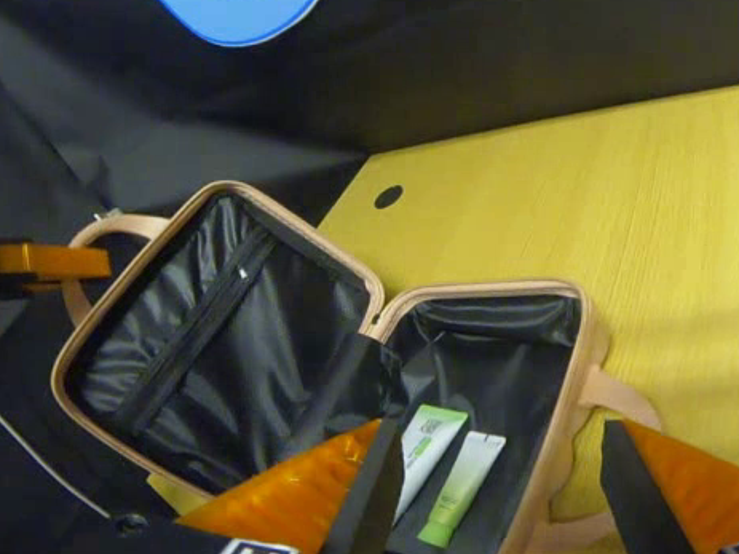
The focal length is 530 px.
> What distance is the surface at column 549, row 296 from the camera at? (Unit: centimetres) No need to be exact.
About 39 cm.
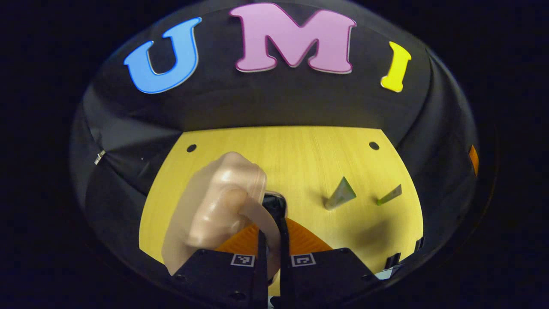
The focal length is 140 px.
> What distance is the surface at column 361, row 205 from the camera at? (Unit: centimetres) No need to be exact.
About 36 cm.
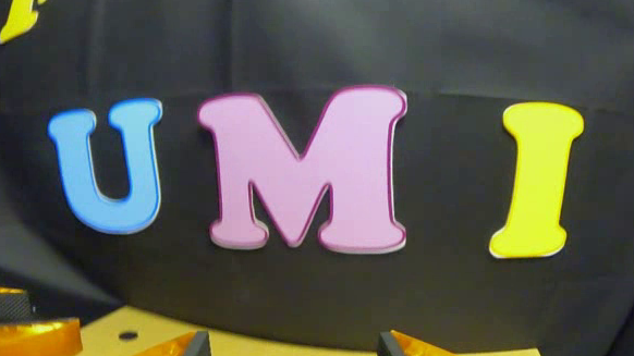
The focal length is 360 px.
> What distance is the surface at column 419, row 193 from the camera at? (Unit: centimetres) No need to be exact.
About 57 cm.
